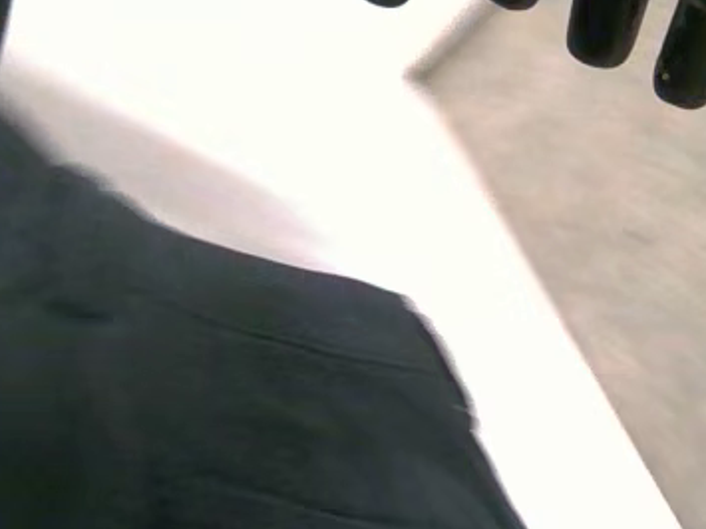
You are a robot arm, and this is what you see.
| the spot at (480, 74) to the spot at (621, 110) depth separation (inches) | 5.7 |
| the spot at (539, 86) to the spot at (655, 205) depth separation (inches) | 5.2 |
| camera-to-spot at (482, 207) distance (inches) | 30.9 |
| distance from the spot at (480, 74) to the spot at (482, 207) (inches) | 7.2 |
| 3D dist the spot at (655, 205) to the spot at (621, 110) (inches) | 4.3 |
